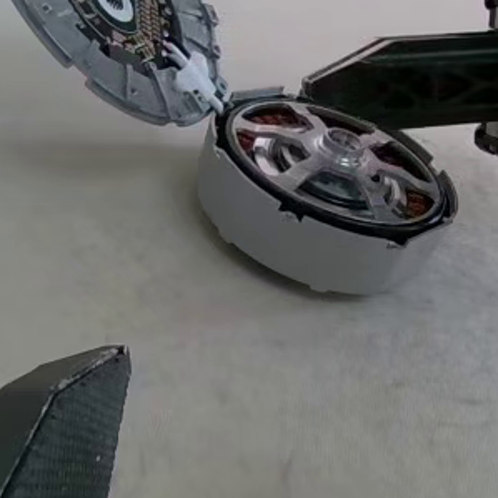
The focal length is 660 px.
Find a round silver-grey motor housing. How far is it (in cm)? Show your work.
Pixel: (335, 202)
Edges: (202, 155), (438, 242)
Size in pixels = √((438 - 202)² + (242 - 155)²) = 252 px
Actual size ≈ 8.2 cm
Depth = focal length × actual size / size in pixels = 660 × 8.2 / 252 = 21.5 cm
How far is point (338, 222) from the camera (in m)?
0.197
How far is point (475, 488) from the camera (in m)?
0.175
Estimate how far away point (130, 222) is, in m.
0.203
